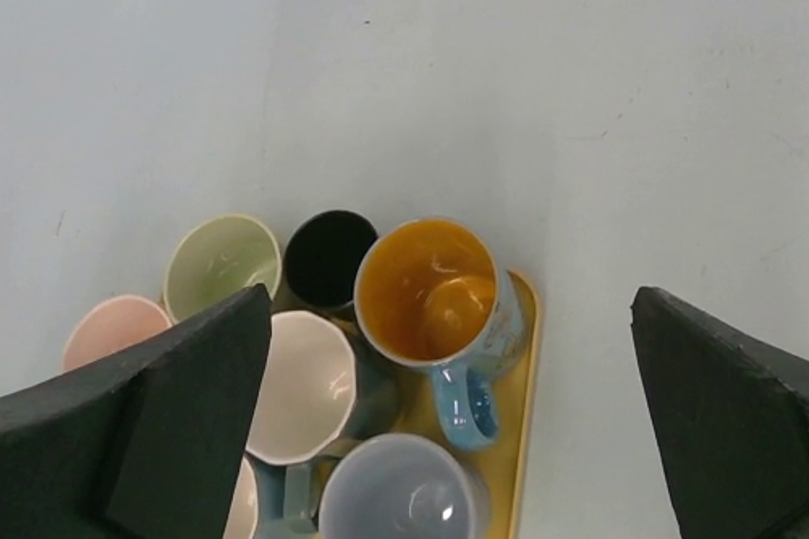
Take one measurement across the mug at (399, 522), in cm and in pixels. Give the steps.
True size ≈ 8.7 cm
Opposite edges: (320, 509), (483, 536)
Apparent size = √((483 − 320)² + (536 − 509)²) = 165 px
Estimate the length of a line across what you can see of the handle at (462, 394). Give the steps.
True size ≈ 4.9 cm
Opposite edges: (455, 364), (476, 449)
Apparent size = √((476 − 455)² + (449 − 364)²) = 88 px
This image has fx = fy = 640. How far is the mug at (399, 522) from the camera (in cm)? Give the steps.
Depth = focal length × true size / apparent size = 640 × 8.7 / 165 = 33.7 cm
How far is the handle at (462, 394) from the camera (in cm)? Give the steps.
Depth = focal length × true size / apparent size = 640 × 4.9 / 88 = 35.6 cm
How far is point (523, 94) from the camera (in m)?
0.515
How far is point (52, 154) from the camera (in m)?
0.616
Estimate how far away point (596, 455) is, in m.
0.405
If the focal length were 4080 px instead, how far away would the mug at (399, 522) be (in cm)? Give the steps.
Depth = focal length × true size / apparent size = 4080 × 8.7 / 165 = 215.1 cm
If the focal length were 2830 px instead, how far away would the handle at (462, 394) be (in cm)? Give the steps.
Depth = focal length × true size / apparent size = 2830 × 4.9 / 88 = 157.6 cm
